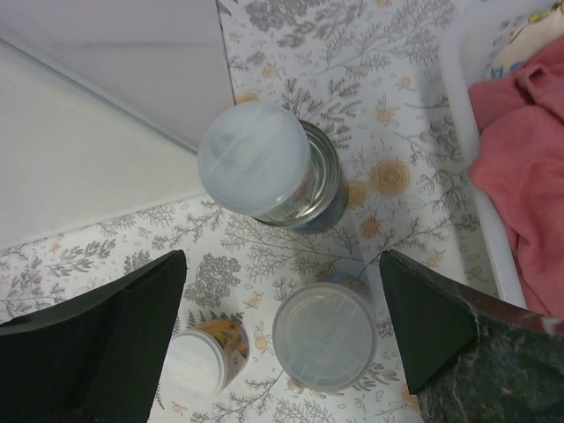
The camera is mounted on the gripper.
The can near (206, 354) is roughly 6 cm across.
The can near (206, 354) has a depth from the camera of 30 cm.
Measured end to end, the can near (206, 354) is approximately 9 cm.
